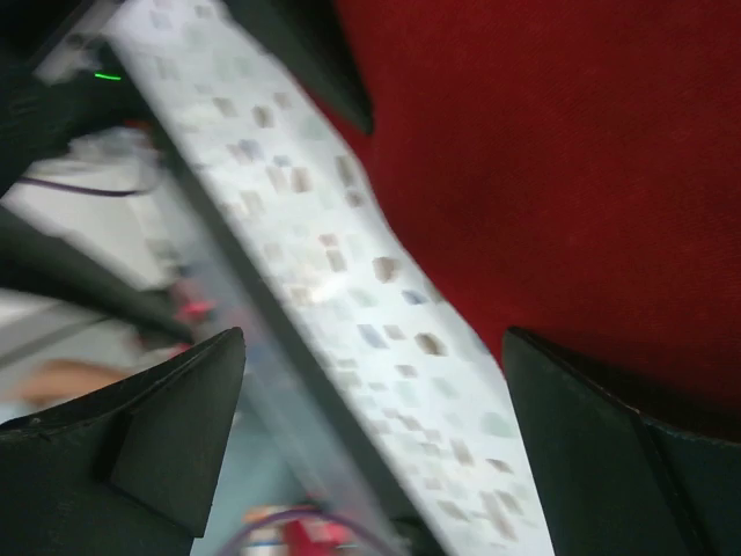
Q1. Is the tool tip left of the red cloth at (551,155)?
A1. Yes.

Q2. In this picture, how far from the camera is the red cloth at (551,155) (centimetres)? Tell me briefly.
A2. Close to 10.0cm.

